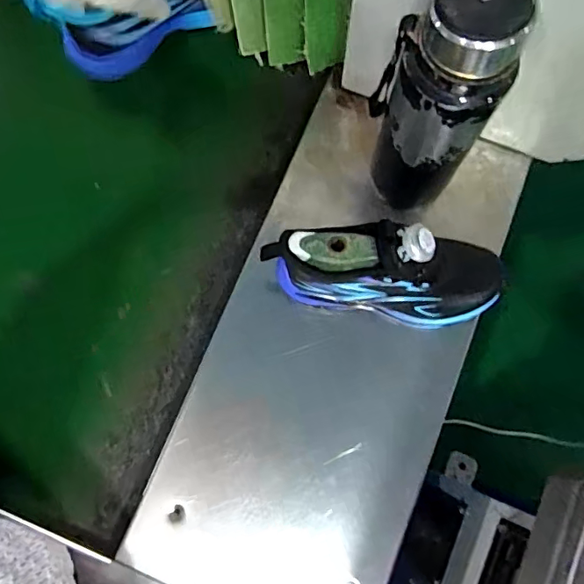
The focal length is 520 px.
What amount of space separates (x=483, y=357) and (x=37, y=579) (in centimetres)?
103.2

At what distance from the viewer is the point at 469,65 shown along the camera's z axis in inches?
13.71

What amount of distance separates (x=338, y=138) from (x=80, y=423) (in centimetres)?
40.1

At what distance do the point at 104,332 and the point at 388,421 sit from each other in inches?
12.08

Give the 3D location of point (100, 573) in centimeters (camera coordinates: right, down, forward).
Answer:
(-17.3, 25.5, 47.3)

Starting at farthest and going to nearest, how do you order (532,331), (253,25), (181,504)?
(532,331) → (253,25) → (181,504)

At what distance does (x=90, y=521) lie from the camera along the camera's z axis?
1.676 ft

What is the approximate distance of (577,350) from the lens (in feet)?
3.762

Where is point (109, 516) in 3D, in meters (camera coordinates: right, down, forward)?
(-0.179, 0.221, 0.514)

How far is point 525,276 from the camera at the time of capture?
121.9cm

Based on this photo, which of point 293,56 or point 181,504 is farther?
point 293,56

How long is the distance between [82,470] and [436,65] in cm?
48.1

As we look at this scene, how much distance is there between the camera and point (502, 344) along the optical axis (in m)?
1.205

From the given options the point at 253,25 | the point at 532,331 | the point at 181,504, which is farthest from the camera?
the point at 532,331

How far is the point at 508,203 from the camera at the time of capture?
55.0cm

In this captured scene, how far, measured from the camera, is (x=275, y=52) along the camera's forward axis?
0.562 meters

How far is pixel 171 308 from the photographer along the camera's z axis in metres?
0.556

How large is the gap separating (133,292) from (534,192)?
38.70 inches

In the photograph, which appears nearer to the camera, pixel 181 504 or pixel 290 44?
pixel 181 504

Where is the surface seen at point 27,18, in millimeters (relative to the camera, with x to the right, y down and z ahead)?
(-301, -312, 595)

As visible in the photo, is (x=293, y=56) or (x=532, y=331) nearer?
(x=293, y=56)

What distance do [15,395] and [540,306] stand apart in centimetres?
108.3

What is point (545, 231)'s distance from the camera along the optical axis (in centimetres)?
119.9
